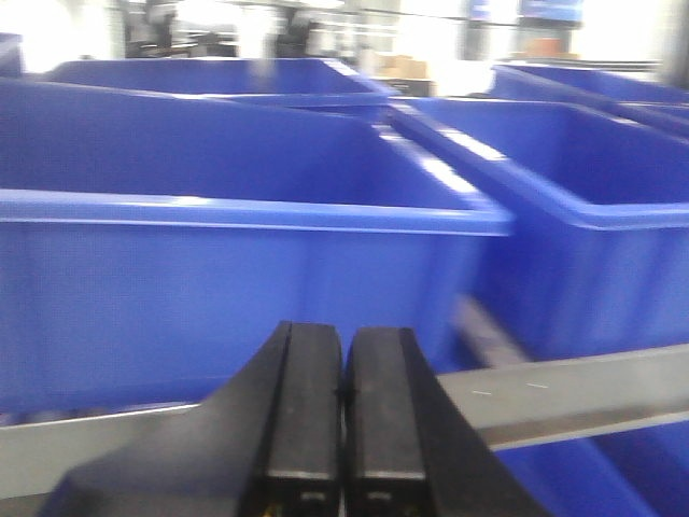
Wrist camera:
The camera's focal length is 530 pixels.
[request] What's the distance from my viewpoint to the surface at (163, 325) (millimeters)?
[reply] roughly 380 millimeters
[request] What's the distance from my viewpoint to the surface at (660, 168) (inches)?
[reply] roughly 29.3 inches
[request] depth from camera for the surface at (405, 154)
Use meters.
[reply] roughly 0.574 meters
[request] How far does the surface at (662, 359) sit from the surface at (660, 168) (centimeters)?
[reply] roughly 33.7 centimeters
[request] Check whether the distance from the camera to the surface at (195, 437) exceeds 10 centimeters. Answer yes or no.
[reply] no
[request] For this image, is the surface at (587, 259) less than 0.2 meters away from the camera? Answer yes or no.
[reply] no
